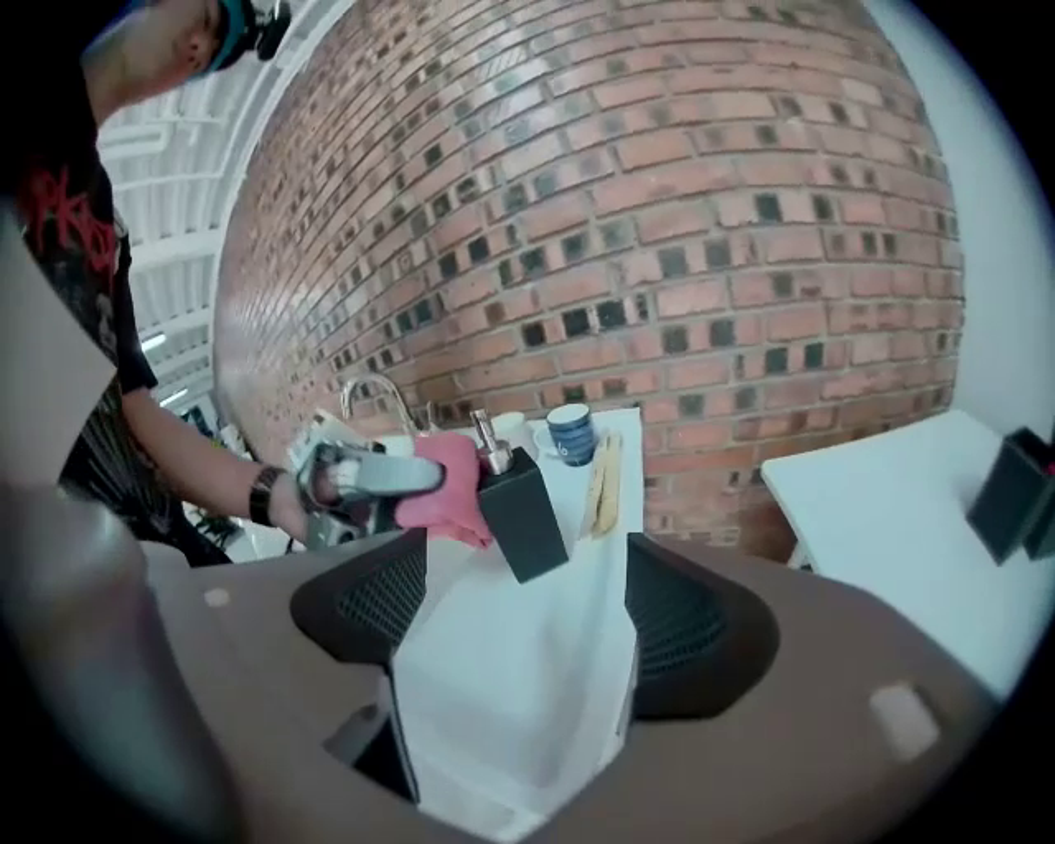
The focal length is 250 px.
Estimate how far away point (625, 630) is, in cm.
16.0
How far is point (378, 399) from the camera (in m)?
0.715
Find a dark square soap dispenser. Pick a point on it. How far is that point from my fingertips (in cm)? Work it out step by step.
Where the fingertips would meet: at (511, 528), depth: about 10.7 cm
Dark square soap dispenser: at (525, 516), depth: about 21.9 cm
Forward = object depth - fingertip depth = 21.9 - 10.7 = 11.2 cm
Right of the fingertips: about 0.5 cm
Down from the fingertips: about 4.4 cm
Total distance = sqrt(forward^2 + right^2 + down^2) = sqrt(11.2^2 + 0.5^2 + 4.4^2) = 12.0 cm
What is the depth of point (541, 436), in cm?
44.8
